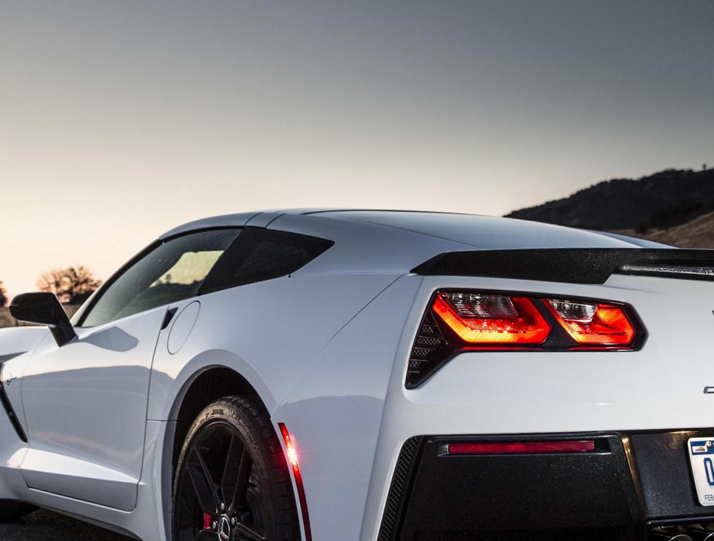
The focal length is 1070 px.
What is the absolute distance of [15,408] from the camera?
16.9 feet

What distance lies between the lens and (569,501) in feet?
8.76

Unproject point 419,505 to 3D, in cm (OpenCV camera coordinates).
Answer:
(16, 59, 266)

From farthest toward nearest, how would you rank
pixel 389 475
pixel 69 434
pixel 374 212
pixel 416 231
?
1. pixel 69 434
2. pixel 374 212
3. pixel 416 231
4. pixel 389 475

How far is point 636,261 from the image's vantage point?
9.41 ft

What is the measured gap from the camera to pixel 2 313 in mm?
53280

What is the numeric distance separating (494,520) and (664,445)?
50 cm

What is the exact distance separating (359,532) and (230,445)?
2.64 feet

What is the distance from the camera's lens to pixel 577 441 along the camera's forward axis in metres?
2.68

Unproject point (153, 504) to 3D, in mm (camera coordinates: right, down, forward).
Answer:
(-717, 823, 3754)

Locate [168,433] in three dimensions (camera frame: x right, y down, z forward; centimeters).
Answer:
(-65, 56, 369)

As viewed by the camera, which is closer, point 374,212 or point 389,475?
point 389,475

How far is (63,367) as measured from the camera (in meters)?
4.65

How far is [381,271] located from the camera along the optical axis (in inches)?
116

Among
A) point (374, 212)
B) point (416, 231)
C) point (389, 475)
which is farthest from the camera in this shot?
point (374, 212)

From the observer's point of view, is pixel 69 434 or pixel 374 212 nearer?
pixel 374 212

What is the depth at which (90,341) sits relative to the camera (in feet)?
14.7

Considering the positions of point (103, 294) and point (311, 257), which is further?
point (103, 294)

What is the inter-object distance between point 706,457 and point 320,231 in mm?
1408

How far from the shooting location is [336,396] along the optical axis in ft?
9.29

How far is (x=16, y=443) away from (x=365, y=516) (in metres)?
2.89

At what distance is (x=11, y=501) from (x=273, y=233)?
8.26 ft

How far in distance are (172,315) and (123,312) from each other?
738 mm
